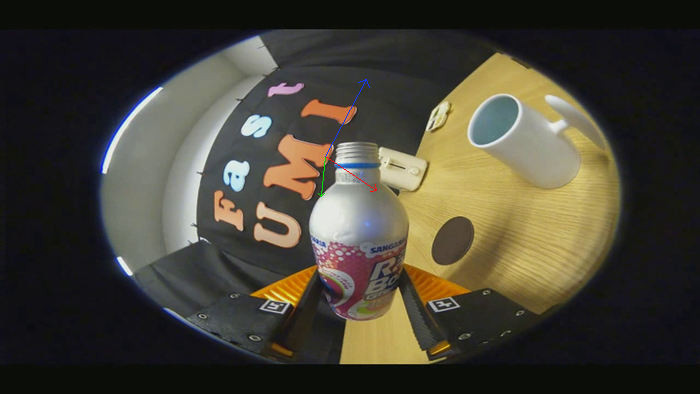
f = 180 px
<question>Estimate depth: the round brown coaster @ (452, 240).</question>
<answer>0.234 m</answer>
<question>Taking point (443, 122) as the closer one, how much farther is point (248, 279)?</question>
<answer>0.530 m</answer>
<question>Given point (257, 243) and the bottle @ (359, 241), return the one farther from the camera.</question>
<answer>Point (257, 243)</answer>
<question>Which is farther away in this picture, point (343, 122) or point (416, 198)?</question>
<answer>Point (343, 122)</answer>
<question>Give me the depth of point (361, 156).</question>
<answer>0.098 m</answer>
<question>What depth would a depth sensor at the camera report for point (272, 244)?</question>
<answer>0.952 m</answer>
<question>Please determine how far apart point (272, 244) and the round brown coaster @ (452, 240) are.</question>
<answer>0.979 m</answer>
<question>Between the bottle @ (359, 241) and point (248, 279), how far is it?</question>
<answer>1.211 m</answer>
